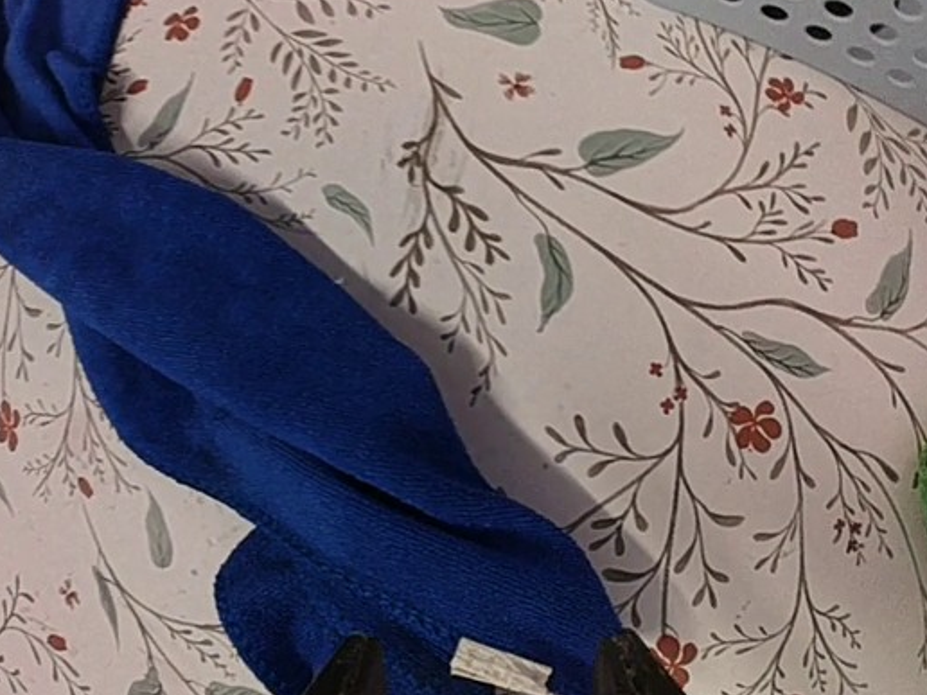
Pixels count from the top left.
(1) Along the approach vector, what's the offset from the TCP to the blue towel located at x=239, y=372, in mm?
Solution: around 67 millimeters
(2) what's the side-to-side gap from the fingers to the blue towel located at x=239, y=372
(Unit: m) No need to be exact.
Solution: 0.06 meters left
